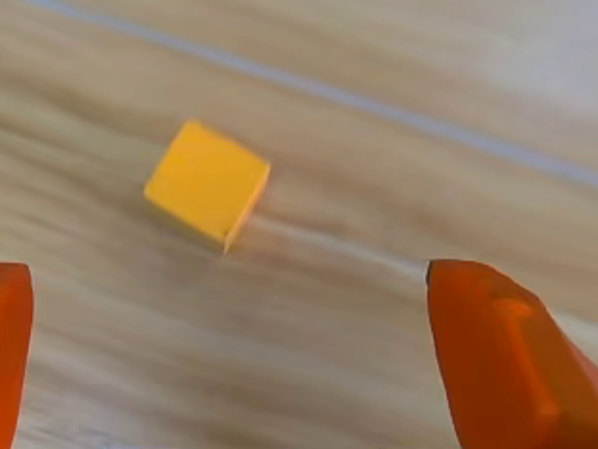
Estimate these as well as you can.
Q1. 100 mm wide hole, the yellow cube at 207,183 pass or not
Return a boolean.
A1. True

